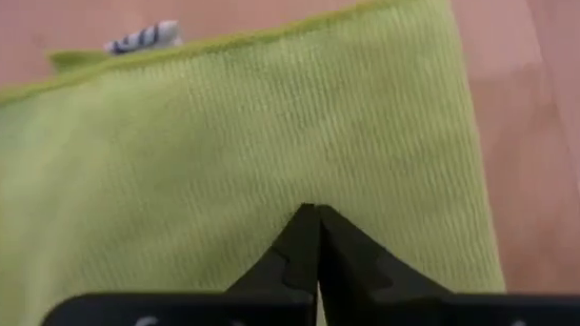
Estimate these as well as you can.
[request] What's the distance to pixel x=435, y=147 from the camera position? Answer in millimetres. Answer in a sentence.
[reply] Pixel x=435, y=147 lies at roughly 116 mm from the camera.
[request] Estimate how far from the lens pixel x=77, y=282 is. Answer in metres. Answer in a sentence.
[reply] Pixel x=77, y=282 appears at a camera distance of 0.110 m.
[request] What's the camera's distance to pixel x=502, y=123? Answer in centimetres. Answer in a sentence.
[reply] The camera sees pixel x=502, y=123 at a depth of 12.9 cm.
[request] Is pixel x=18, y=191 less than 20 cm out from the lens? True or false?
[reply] true
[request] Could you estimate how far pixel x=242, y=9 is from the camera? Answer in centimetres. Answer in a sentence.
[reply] The camera sees pixel x=242, y=9 at a depth of 12.0 cm.
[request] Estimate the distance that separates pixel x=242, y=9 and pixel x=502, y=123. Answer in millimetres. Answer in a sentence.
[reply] The direct distance between pixel x=242, y=9 and pixel x=502, y=123 works out to 105 mm.
